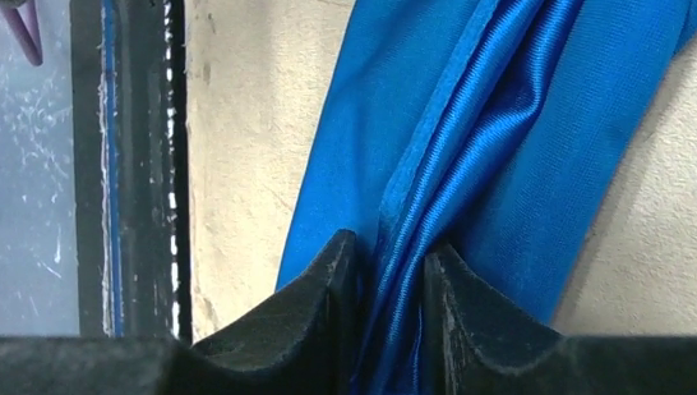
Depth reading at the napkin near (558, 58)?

4.5 inches

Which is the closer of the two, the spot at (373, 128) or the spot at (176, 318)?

The spot at (373, 128)

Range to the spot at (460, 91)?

4.8 inches

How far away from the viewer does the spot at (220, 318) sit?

9.6 inches

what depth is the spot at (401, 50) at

5.6 inches

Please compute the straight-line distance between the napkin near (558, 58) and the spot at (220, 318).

7.2 inches

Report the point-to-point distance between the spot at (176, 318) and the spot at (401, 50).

7.2 inches

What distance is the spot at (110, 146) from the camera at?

11.9 inches

